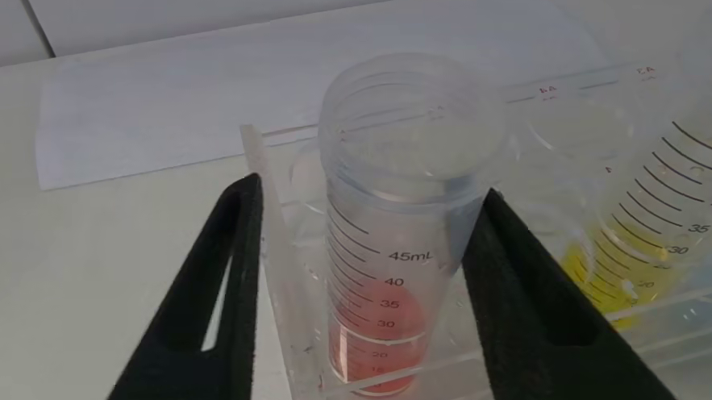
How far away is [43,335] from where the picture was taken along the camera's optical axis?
0.188 metres

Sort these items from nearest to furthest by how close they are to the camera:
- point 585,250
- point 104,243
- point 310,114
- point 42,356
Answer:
point 585,250 < point 42,356 < point 104,243 < point 310,114

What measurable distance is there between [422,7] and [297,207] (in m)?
0.174

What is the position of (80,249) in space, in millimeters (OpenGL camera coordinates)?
(-118, -21, -213)

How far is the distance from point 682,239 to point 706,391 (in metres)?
0.095

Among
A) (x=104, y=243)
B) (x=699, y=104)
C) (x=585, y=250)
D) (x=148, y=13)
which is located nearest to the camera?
(x=699, y=104)

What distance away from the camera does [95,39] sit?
30.5 cm

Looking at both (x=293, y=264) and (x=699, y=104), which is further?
(x=293, y=264)

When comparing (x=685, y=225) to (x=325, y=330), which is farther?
(x=325, y=330)

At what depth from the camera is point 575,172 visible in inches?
9.75

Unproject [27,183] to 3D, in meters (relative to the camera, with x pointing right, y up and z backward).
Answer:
(-0.157, 0.008, -0.236)

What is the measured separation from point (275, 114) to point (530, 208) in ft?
0.430

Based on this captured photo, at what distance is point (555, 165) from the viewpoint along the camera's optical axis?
9.82 inches

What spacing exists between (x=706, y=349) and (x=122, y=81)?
294mm

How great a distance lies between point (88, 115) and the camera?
26.0cm

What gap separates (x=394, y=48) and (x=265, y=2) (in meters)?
0.088

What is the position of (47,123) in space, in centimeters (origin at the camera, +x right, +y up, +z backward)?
(-15.9, 3.9, -25.6)

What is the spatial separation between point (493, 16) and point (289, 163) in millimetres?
168

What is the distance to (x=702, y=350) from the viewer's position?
7.67 inches

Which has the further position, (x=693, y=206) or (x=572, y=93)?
(x=572, y=93)

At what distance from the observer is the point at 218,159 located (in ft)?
0.810

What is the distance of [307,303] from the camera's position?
198 mm

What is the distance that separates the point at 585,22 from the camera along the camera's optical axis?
1.073 feet
